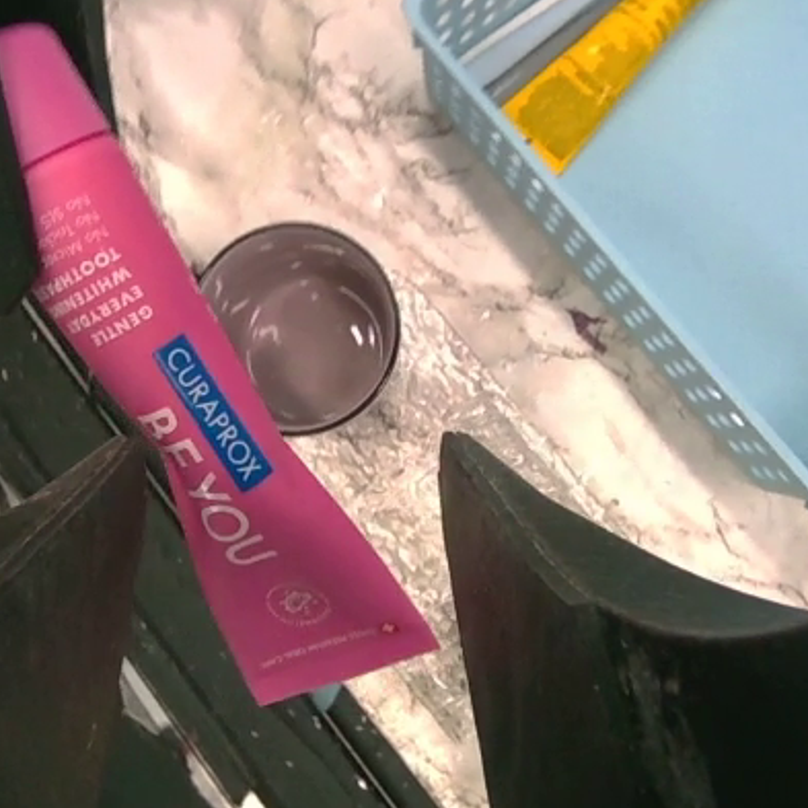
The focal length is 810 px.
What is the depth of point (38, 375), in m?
0.438
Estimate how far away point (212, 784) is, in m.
0.398
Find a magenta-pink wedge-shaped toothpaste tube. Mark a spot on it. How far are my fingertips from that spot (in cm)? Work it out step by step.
Where the fingertips would meet: pixel (291, 455), depth: about 14.9 cm
Magenta-pink wedge-shaped toothpaste tube: pixel (184, 447), depth: about 15.1 cm
Forward = object depth - fingertip depth = 15.1 - 14.9 = 0.2 cm
Right of the fingertips: about -2.0 cm
Down from the fingertips: about -0.1 cm
Total distance = sqrt(forward^2 + right^2 + down^2) = sqrt(0.2^2 + (-2.0)^2 + (-0.1)^2) = 2.0 cm
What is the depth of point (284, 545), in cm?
16.0
